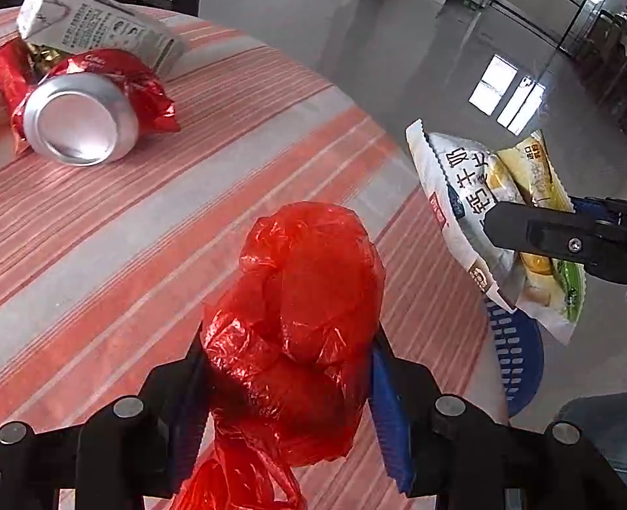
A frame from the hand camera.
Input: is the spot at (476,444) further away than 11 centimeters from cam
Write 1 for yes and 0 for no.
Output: 0
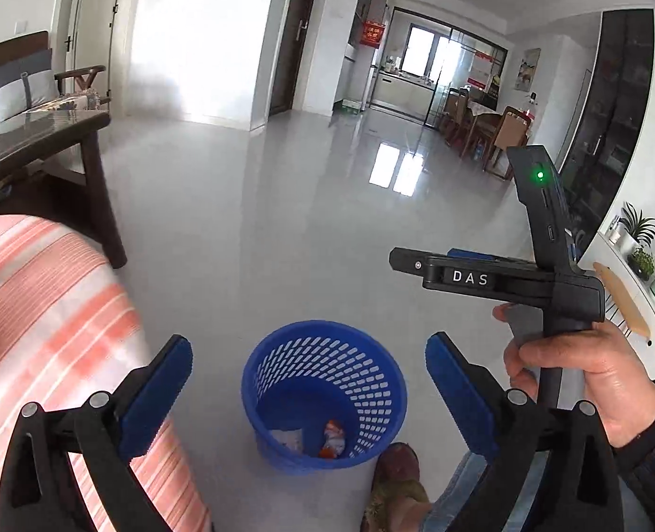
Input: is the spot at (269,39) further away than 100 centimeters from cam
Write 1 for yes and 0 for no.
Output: 1
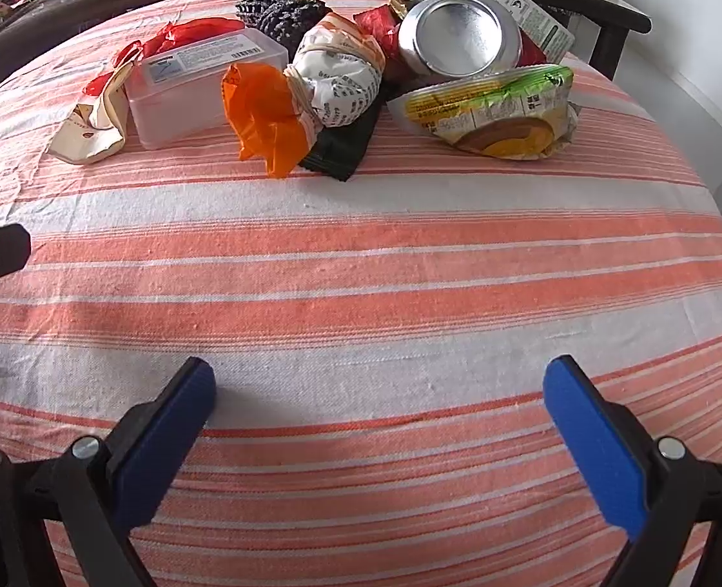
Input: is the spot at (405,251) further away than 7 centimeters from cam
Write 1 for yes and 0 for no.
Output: 1
